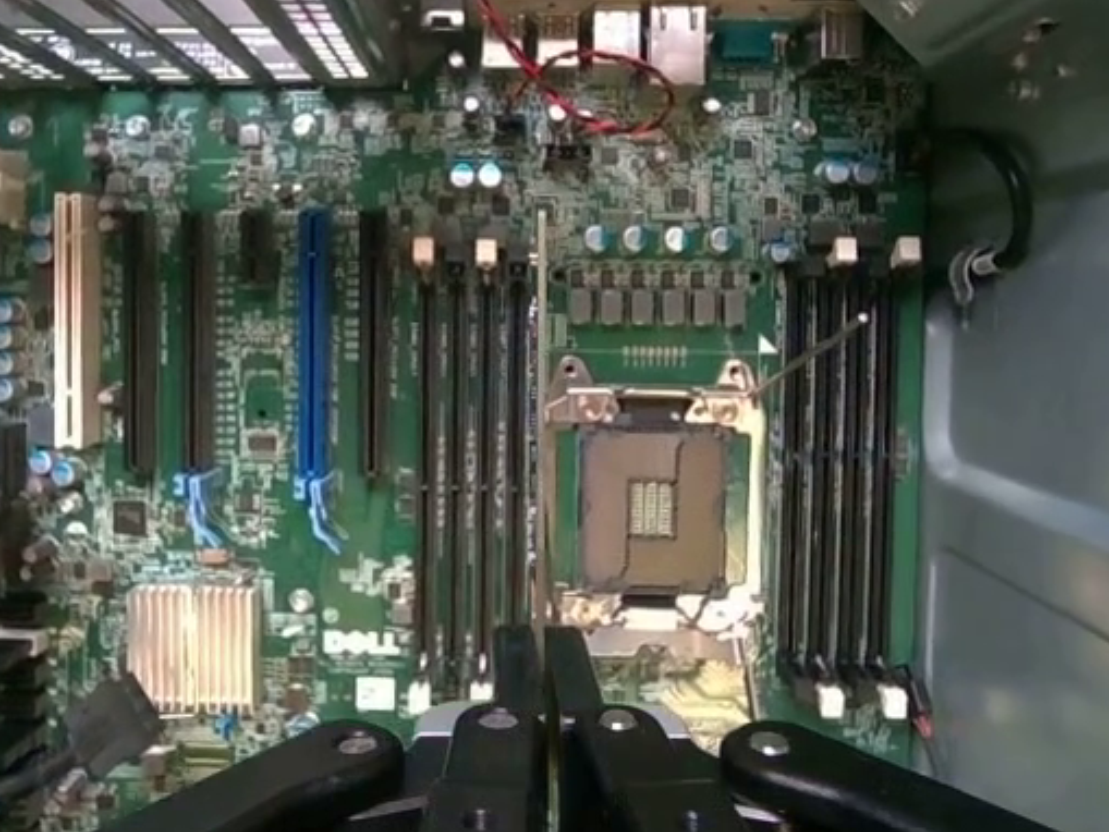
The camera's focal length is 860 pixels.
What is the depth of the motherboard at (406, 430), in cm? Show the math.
Real span ≈ 30.6 cm
Edge pixels: (31, 465), (921, 382)
Span in pixels = √((921 - 31)² + (465 - 382)²) = 894 px
Depth = focal length × real span / span in pixels = 860 × 30.6 / 894 = 29.4 cm
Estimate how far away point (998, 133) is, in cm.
24.7
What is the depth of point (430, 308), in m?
0.29
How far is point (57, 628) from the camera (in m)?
0.30
